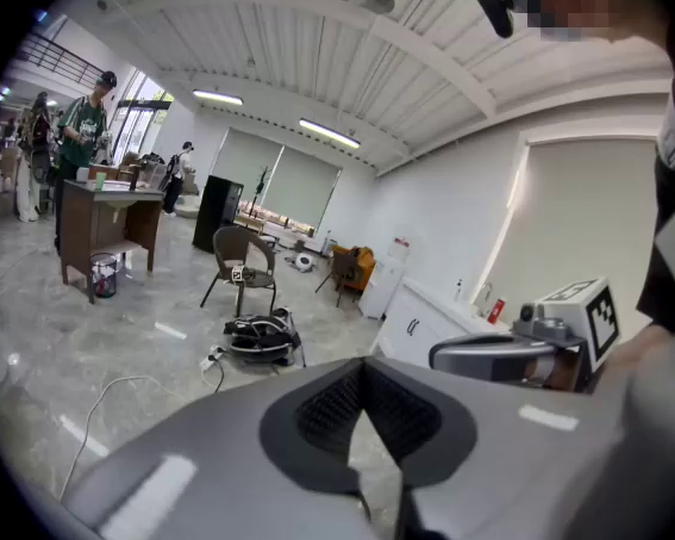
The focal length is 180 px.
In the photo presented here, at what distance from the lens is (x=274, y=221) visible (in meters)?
4.669

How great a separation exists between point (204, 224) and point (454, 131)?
366.5 cm

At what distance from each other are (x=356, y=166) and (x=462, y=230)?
3653 millimetres

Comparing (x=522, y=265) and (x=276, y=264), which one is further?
(x=276, y=264)

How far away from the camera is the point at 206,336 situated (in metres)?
1.053

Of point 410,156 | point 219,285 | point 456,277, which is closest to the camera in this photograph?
point 456,277

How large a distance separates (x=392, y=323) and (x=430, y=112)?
272.2 centimetres

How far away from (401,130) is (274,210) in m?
3.529

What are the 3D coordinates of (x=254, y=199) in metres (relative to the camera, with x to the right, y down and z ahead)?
(-2.173, -1.806, 4.298)

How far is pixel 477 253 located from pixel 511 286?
16.55 inches

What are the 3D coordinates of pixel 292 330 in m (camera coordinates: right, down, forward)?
(-0.298, 0.393, 1.119)

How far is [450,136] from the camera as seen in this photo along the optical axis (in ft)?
5.859

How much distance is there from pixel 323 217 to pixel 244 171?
2.394m

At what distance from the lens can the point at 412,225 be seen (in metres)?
2.475

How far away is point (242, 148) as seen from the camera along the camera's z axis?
3.867 metres

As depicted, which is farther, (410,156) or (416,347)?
(410,156)

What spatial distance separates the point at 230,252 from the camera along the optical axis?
1360mm

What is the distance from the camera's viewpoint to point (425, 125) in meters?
2.058

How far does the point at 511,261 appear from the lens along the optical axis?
3.547 ft

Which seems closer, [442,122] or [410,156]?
[442,122]

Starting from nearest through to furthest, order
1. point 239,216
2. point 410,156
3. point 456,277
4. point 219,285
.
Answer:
point 456,277, point 219,285, point 410,156, point 239,216

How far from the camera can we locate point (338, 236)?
478.3 centimetres

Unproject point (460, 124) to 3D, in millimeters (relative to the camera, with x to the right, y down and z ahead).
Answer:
(1551, -1935, 1630)
